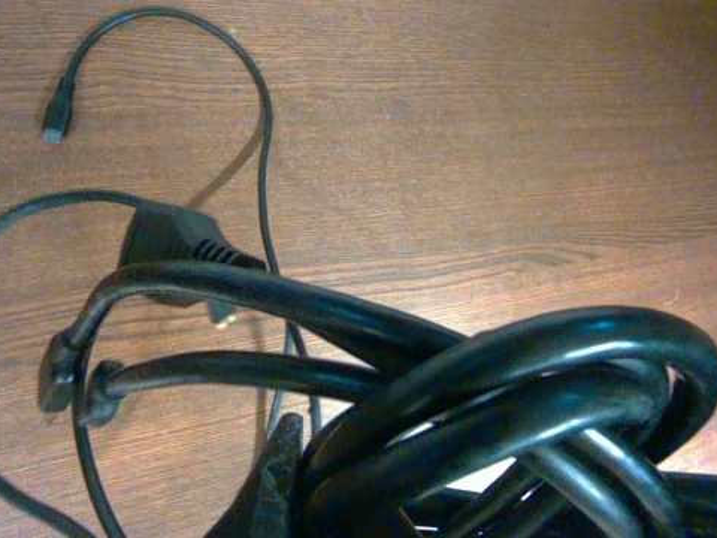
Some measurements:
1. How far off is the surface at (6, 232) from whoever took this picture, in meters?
0.303 meters.
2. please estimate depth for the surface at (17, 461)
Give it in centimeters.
29.7 centimeters.
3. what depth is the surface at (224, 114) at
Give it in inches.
14.4 inches.
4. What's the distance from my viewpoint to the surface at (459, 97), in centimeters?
45.4 centimeters.
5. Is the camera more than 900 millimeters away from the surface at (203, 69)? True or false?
False.
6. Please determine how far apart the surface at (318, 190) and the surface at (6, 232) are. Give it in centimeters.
22.2 centimeters.
